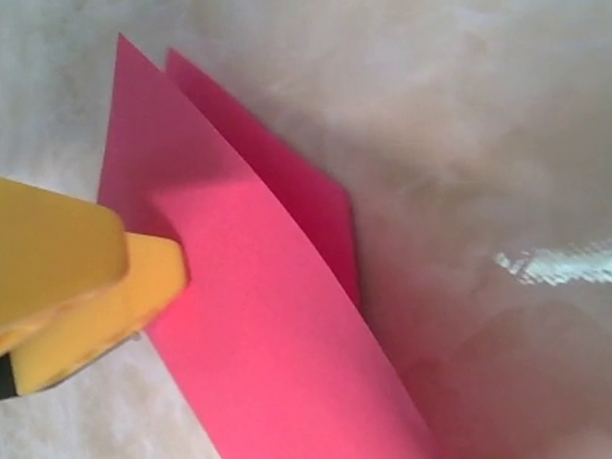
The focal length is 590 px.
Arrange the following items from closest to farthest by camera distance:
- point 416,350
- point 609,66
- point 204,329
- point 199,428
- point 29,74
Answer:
point 609,66 < point 416,350 < point 204,329 < point 199,428 < point 29,74

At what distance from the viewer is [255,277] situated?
0.467ft

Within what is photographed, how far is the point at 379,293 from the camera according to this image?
14.2 centimetres

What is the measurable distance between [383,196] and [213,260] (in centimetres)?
4.8

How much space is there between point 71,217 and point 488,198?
0.283ft

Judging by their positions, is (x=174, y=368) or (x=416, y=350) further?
(x=174, y=368)

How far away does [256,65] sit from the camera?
176 millimetres

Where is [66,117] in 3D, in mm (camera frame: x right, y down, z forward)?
(-110, -51, 281)

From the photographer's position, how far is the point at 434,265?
0.130 metres

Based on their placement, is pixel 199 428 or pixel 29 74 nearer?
pixel 199 428

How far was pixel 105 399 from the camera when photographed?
0.263 m

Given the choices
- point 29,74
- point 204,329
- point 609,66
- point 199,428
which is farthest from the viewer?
point 29,74

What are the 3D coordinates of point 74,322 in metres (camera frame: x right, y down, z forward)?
(-0.056, 0.023, 0.144)

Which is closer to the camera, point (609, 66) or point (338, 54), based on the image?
point (609, 66)

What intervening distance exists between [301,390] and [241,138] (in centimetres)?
7.7

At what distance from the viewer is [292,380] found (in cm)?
13.5

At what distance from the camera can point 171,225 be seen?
0.167 metres

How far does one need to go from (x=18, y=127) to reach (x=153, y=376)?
179 mm

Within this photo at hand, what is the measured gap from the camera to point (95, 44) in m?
0.256

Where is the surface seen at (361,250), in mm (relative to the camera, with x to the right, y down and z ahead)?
(14, 5, 146)

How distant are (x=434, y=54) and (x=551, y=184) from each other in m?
0.040

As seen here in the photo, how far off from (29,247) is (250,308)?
52 mm

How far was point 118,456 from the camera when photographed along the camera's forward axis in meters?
0.257
